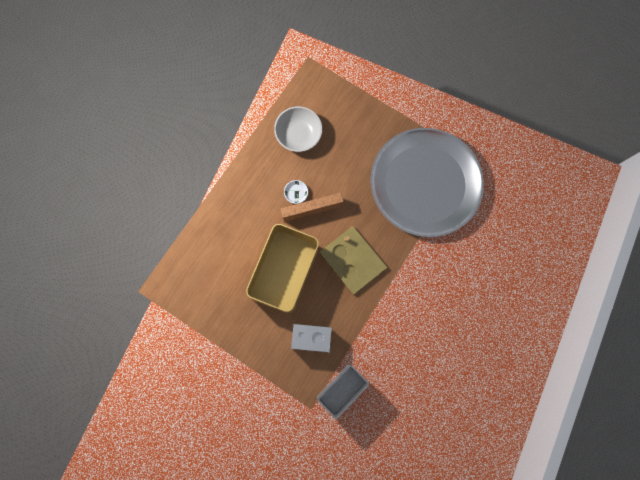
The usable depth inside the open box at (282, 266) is 6.2 centimeters.
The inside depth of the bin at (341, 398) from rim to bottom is 5.0 centimeters.
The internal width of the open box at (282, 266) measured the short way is 9.3 centimeters.
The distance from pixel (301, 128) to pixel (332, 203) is 19.0 centimeters.
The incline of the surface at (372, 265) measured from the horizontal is 0 degrees.
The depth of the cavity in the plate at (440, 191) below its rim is 1.7 centimeters.
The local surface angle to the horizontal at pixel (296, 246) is 0 degrees.
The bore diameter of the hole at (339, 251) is 3.0 centimeters.
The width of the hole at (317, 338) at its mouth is 2.4 centimeters.
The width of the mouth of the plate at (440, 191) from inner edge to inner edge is 22.9 centimeters.
